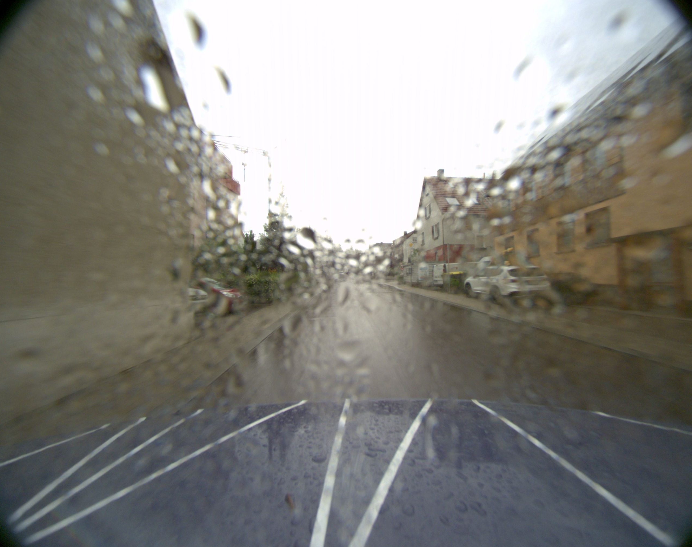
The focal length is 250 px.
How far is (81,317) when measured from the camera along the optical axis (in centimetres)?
340

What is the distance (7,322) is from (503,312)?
11.8 metres

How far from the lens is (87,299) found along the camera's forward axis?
11.4 feet

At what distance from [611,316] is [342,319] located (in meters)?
8.59

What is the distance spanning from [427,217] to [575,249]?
64.3 feet

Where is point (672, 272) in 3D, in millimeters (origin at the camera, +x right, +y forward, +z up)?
(8866, 6580, 41)

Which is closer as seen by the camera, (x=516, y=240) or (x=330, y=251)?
(x=516, y=240)

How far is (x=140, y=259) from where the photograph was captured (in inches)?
173

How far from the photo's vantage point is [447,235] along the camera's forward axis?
23937 millimetres

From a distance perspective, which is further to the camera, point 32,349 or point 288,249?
point 288,249

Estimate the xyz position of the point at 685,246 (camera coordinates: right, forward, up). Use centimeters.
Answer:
(912, 650, 73)

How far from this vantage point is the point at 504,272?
10.2 metres

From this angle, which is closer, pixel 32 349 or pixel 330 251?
pixel 32 349

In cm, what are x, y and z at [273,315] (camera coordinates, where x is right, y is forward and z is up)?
(-293, 1000, -168)

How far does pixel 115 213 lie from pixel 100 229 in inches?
13.9

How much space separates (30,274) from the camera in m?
2.87

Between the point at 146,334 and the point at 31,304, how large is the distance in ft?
5.60

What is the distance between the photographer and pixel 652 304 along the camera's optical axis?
24.9 ft

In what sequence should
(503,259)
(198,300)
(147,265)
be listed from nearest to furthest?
(147,265)
(198,300)
(503,259)

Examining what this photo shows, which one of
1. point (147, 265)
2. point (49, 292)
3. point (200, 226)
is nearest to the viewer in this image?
point (49, 292)

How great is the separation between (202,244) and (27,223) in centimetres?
1612

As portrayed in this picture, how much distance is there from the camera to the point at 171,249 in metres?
5.14

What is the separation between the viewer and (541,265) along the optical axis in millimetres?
11872
